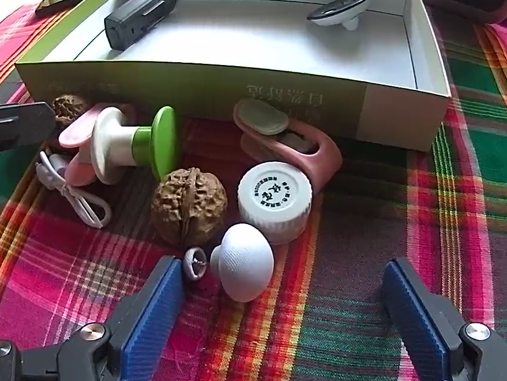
Going by the image alone, is the open green box seen at 229,89 on the right or the left of the round black-and-white gadget?
a) left
b) right

a)

Which direction, right or left, gets the white knob over to the round black-and-white gadget?
a) left
b) right

b)

In the image, should the white knob move up or down to reach the white cap seen at 273,199?
a) up
b) down

a)

